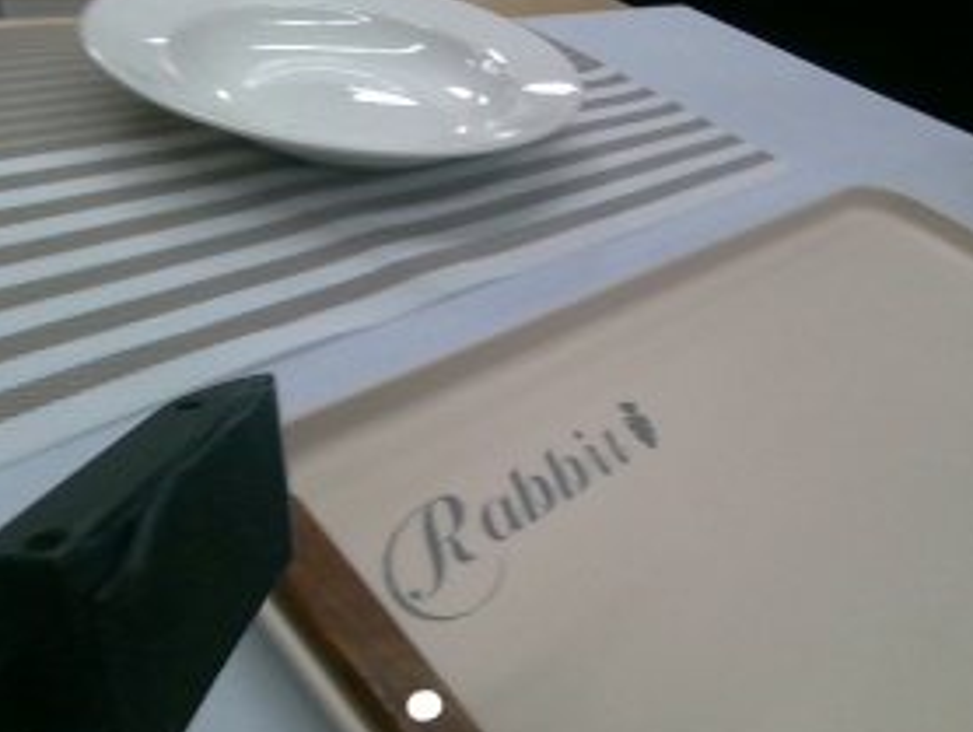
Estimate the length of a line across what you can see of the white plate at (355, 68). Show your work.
Physical size ≈ 20.1 cm
Opposite edges: (83, 31), (575, 102)
Apparent size = √((575 - 83)² + (102 - 31)²) = 497 px
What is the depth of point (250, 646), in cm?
16.3
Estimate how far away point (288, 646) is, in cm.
15.5
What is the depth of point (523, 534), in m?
0.199
